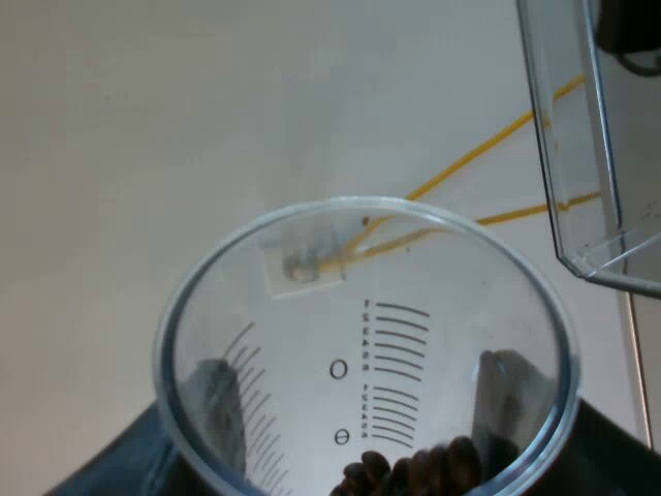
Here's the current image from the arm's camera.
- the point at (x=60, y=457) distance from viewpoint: 88 cm
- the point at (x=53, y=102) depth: 82 cm
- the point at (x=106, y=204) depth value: 85 cm
